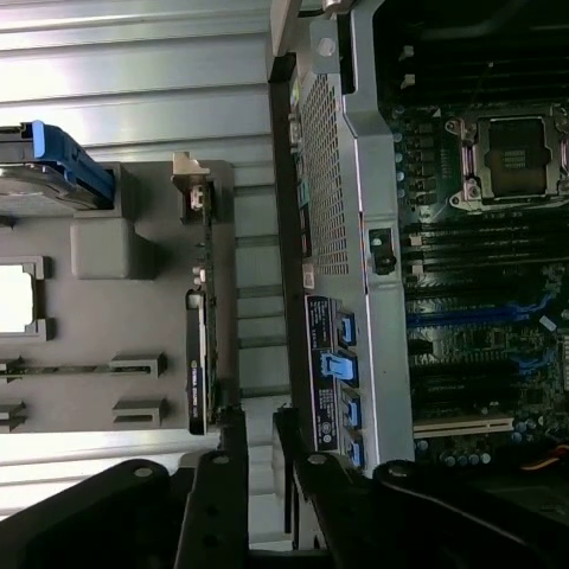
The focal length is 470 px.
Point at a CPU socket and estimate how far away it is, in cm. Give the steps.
Position in the image: (515, 148)
Opposite edges: (510, 109), (516, 207)
Size in pixels = √((516 - 510)² + (207 - 109)²) = 98 px
Real size ≈ 7.4 cm
Depth = focal length · real size / size in pixels = 470 · 7.4 / 98 = 35.5 cm
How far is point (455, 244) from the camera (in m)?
0.349
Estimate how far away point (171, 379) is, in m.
0.365
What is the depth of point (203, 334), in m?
0.288
